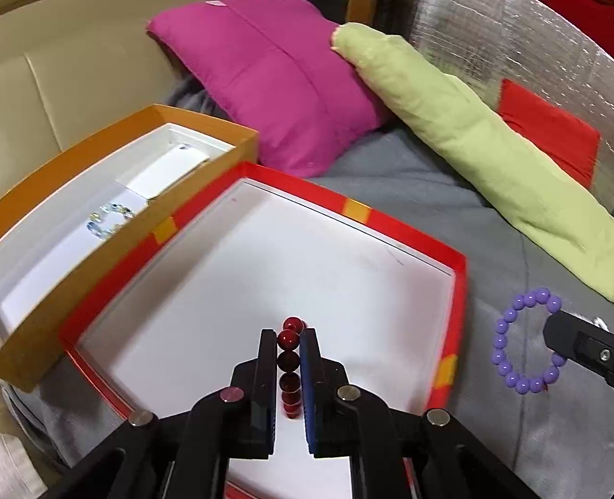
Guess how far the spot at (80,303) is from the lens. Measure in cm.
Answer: 17.2 centimeters
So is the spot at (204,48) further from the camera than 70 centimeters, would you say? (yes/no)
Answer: no
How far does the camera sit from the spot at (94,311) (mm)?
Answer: 185 millimeters
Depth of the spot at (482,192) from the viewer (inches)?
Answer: 15.8 inches
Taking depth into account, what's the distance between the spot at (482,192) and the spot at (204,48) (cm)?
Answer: 46.4 centimeters
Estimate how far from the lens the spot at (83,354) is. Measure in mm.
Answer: 170 millimeters
